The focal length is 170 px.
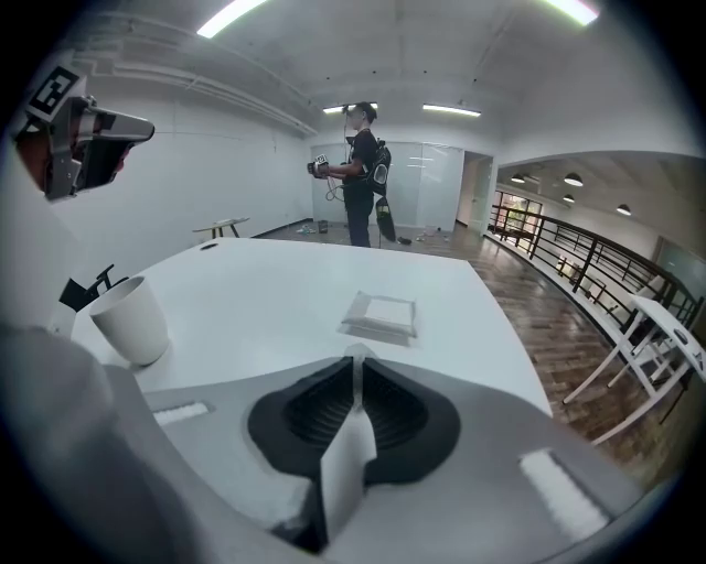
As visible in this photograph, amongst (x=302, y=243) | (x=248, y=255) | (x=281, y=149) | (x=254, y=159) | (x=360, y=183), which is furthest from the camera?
(x=281, y=149)

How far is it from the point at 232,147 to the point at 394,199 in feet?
12.51

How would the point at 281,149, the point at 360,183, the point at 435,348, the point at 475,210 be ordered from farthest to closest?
the point at 475,210, the point at 281,149, the point at 360,183, the point at 435,348

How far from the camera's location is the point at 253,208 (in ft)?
9.64

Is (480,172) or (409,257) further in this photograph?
(480,172)

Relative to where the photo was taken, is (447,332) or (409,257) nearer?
(447,332)

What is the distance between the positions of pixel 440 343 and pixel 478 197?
5553 millimetres

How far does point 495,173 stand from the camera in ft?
10.15

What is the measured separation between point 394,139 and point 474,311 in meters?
4.88

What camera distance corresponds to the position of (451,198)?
374.4 centimetres

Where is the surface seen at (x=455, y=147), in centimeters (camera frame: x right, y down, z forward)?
(237.1, -331.6, 310.8)

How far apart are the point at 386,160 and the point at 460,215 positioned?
5.24 metres

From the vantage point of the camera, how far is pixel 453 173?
3439 millimetres

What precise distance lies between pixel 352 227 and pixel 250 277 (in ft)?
4.07

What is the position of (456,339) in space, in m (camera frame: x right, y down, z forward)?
(0.107, 0.064, 0.162)

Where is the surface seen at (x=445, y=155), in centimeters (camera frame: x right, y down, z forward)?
(214.1, -312.0, 329.1)

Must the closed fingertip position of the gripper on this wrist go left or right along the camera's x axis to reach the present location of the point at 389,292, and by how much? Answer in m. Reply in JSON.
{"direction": "right", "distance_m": 0.053}

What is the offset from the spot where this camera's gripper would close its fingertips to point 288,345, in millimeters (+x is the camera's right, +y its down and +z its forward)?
(-63, 11, 46)

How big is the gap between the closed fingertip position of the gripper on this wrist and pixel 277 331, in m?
0.10

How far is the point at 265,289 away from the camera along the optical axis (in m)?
0.24

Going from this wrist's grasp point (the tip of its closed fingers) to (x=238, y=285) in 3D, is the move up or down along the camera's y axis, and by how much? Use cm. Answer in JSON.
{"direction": "up", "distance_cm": 4.6}

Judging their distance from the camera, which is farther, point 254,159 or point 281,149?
point 281,149

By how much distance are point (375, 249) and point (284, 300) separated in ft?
0.85

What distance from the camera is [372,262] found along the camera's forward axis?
0.34 meters

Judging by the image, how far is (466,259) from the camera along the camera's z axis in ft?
7.73

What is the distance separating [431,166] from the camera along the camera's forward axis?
350.8 centimetres

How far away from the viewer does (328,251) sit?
387 millimetres
